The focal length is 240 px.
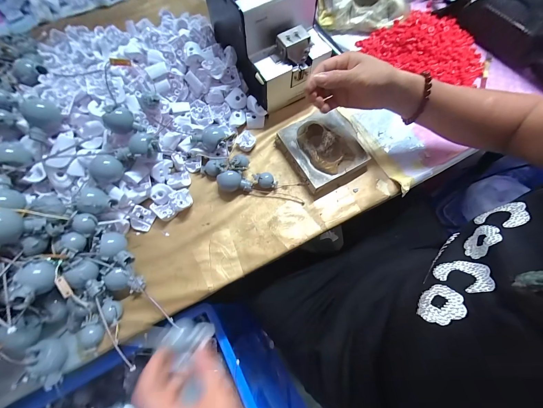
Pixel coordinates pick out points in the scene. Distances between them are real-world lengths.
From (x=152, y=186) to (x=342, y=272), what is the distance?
32.9cm

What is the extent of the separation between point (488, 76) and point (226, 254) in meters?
0.603

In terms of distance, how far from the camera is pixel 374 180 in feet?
1.253

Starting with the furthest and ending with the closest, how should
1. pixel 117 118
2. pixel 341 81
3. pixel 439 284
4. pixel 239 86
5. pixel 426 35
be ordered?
pixel 426 35, pixel 239 86, pixel 117 118, pixel 341 81, pixel 439 284

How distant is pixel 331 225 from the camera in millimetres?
358

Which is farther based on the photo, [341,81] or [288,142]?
[288,142]

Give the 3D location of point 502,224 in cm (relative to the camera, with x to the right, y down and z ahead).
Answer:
(19.6, 1.7, 20.2)

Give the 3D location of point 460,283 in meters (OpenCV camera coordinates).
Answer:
(0.144, 0.060, 0.182)

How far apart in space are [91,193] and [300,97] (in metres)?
0.358

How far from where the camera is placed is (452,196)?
30.60 inches

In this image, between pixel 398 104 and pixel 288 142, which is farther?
pixel 288 142

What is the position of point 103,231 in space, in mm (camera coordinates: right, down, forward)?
(-227, 37, 321)

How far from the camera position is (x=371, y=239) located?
1.389 feet

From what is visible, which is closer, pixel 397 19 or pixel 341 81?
pixel 341 81

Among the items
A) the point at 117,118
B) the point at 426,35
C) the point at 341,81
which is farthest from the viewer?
the point at 426,35

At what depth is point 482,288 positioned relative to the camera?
0.560ft

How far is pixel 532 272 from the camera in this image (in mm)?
146

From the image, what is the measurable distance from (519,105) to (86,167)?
0.595m

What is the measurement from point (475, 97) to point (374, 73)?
5.96 inches

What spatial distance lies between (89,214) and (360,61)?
0.397 m

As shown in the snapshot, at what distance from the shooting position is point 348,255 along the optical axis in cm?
41.5

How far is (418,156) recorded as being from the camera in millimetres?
396

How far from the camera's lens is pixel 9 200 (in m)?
0.280
